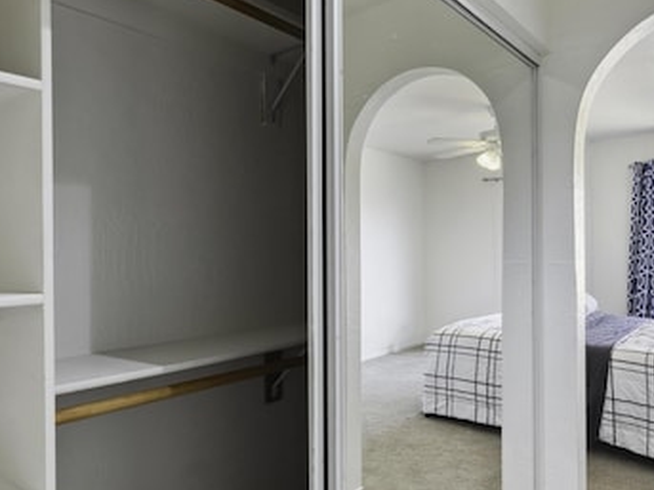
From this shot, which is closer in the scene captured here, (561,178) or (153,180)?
(153,180)

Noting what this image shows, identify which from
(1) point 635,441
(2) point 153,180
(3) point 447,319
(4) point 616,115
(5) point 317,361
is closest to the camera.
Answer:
(5) point 317,361

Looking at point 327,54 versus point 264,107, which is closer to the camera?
point 327,54

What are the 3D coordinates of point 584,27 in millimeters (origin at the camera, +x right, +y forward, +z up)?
(925, 1939, 786)

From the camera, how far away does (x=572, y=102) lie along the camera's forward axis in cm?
194

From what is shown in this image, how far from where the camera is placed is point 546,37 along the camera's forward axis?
6.58 ft

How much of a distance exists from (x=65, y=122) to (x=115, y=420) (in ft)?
2.38

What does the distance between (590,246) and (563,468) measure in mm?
4479

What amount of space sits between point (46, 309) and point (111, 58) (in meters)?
0.72

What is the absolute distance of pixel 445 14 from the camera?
5.13ft

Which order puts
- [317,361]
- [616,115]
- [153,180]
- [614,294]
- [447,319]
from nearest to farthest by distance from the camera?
1. [317,361]
2. [153,180]
3. [447,319]
4. [616,115]
5. [614,294]

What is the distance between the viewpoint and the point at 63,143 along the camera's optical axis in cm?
118

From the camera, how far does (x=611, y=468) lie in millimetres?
3175

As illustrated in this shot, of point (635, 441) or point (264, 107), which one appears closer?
point (264, 107)

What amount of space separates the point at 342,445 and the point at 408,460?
0.50m

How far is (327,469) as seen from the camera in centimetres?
112

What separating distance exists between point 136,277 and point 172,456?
0.50 meters

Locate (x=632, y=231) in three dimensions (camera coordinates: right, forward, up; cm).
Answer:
(316, 561, 14)

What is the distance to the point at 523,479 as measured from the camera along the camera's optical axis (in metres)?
1.96

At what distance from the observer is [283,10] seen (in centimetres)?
129

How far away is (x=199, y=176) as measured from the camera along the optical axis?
4.81ft

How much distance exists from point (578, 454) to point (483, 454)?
1.11ft

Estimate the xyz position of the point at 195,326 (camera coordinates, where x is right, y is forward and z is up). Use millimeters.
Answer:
(-369, 1443, -228)
